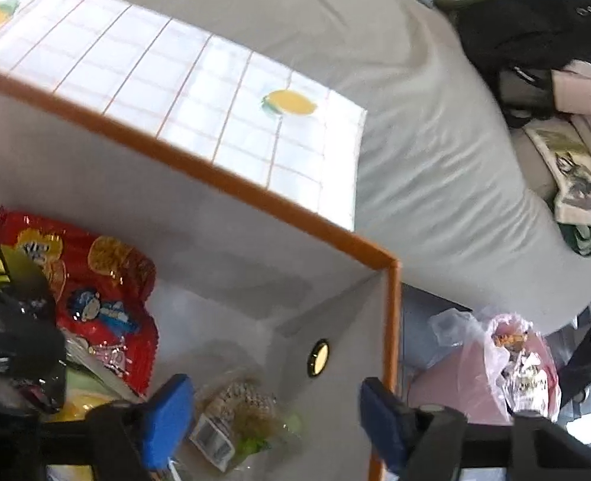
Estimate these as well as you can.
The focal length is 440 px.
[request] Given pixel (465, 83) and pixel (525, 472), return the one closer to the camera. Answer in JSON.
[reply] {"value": "pixel (525, 472)"}
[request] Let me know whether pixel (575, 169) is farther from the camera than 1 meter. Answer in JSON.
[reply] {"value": false}
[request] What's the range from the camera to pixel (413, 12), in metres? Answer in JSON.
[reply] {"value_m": 0.739}
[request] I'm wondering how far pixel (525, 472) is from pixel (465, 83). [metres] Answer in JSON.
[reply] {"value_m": 0.743}
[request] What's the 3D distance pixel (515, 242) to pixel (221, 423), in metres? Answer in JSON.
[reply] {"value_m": 0.622}
